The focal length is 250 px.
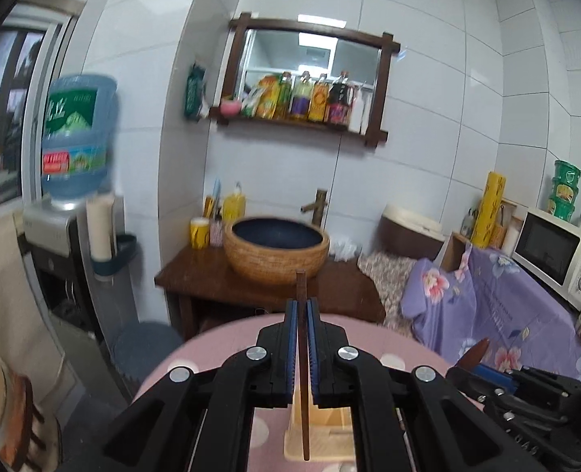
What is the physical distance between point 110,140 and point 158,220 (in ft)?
1.159

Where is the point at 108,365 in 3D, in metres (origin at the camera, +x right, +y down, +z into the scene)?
(-0.688, 0.473, 0.645)

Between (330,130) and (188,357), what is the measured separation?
908 millimetres

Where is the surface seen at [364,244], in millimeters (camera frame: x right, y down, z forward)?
(355, 41, 1163)

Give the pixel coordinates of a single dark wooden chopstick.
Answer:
[303, 375]

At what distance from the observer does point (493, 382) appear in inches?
4.03

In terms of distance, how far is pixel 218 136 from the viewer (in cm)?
102.5

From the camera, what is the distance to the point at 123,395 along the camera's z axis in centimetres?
69.7

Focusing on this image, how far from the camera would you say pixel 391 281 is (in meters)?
0.890

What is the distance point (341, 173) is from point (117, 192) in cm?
91.8

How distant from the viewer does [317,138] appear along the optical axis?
1.011 metres

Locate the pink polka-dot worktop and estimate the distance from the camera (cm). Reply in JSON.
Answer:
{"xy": [205, 359], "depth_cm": 47.8}

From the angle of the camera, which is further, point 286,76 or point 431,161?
point 431,161

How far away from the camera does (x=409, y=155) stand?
100.6 centimetres

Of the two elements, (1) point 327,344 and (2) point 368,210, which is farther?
(2) point 368,210

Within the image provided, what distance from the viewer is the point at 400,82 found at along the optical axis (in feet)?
2.917

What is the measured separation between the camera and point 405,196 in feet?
3.516

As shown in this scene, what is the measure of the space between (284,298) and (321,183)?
1.833 feet

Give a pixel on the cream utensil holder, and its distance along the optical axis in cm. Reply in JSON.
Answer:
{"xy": [322, 436], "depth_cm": 24.0}

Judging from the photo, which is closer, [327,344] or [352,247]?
[327,344]
